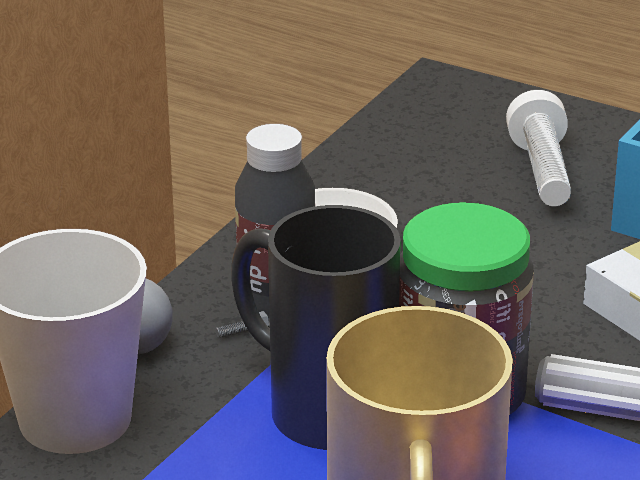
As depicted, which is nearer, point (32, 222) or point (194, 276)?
point (194, 276)

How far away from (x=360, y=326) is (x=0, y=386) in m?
0.571

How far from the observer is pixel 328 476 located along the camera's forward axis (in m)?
0.947

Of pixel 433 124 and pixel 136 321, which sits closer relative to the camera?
pixel 136 321

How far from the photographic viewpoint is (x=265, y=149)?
107.2 centimetres

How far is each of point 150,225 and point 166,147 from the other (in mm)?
64

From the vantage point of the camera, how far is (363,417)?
2.939 feet

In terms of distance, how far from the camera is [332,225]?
3.349 feet

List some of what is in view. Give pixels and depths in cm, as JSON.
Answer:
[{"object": "bolt", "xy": [541, 139], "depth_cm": 123.7}, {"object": "cup", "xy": [71, 355], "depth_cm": 97.5}]

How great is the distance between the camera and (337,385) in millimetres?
904

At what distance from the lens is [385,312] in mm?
951

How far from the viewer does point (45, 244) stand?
1.027 meters

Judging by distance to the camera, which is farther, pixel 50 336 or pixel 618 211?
pixel 618 211

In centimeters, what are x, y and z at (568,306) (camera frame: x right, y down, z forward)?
(14.1, 3.8, 113.0)

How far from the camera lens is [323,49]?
308.3 cm

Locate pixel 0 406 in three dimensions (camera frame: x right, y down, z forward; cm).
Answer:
(-23.5, 12.2, 146.1)

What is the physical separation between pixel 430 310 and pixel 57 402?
0.640ft

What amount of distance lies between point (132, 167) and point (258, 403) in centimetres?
51.3
